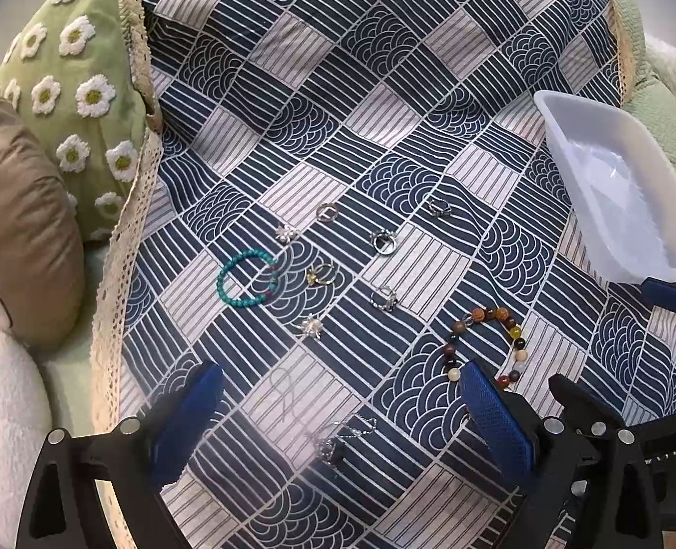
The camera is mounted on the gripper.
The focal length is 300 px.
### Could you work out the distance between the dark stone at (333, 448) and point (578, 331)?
23 cm

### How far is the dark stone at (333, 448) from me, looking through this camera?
19 cm

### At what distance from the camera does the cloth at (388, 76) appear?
30 cm

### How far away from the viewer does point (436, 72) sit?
30 cm

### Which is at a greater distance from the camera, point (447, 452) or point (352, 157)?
point (352, 157)

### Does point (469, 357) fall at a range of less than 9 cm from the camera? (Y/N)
N

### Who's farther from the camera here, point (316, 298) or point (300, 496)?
point (316, 298)

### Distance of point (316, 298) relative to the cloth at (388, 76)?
27 cm

